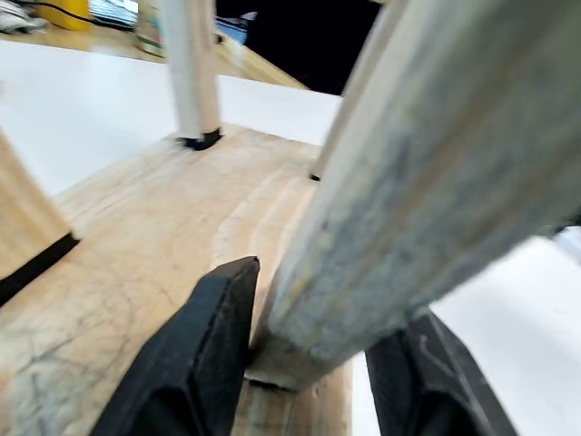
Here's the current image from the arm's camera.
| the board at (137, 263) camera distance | 115 millimetres |
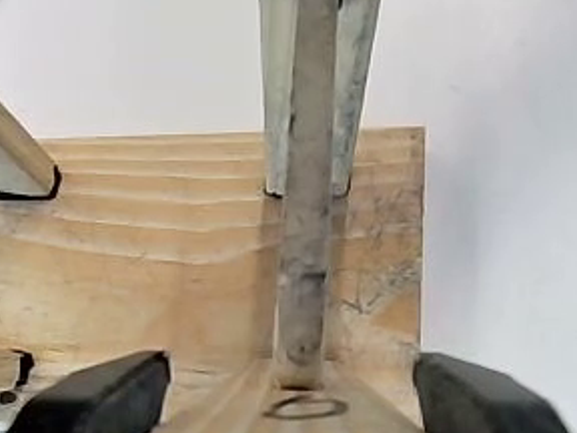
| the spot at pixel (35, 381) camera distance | 202 millimetres |
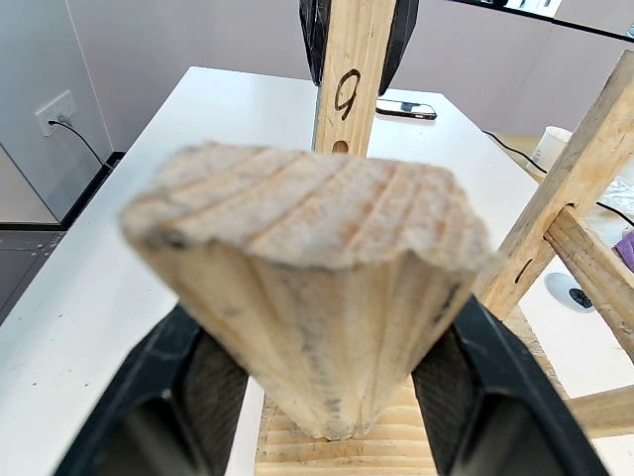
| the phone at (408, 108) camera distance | 693 millimetres |
